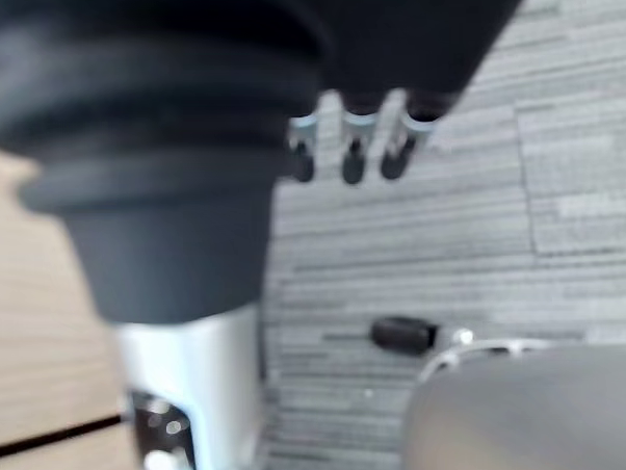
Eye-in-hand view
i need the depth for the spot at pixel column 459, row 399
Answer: 138 millimeters
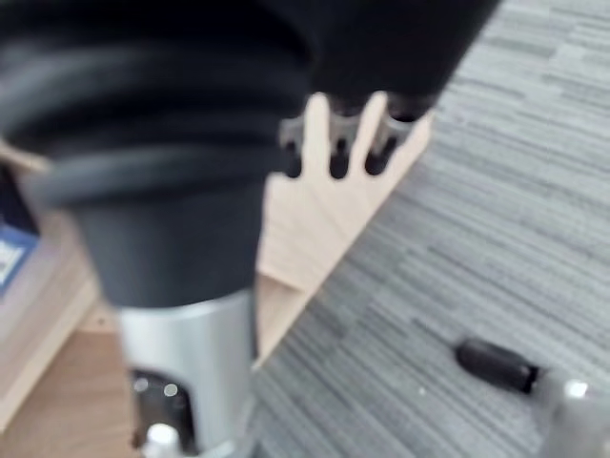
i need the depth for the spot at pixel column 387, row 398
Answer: 546 millimeters
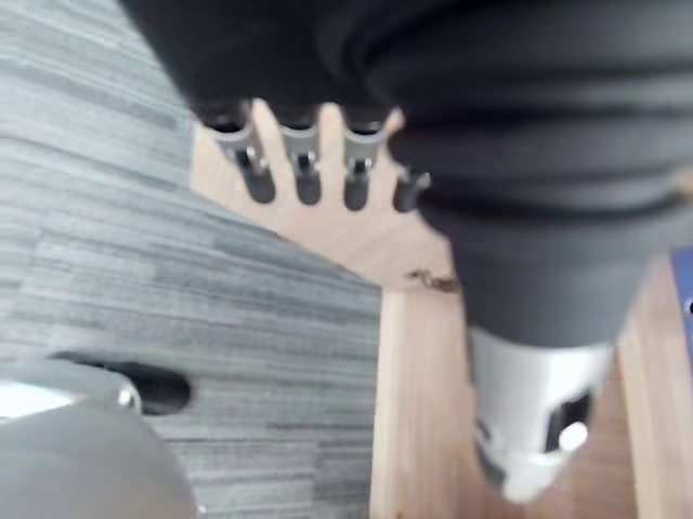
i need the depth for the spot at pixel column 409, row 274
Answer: 560 millimeters
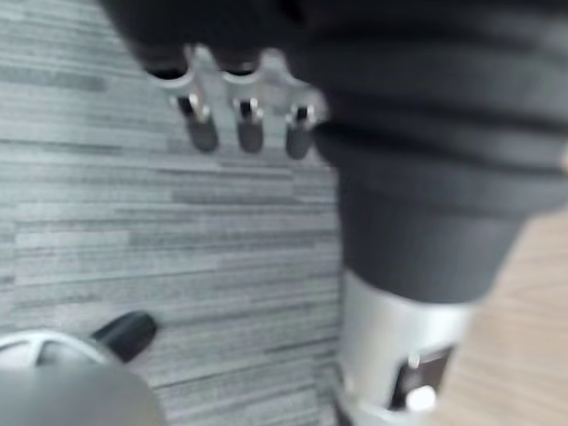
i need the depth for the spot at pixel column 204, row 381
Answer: 533 millimeters
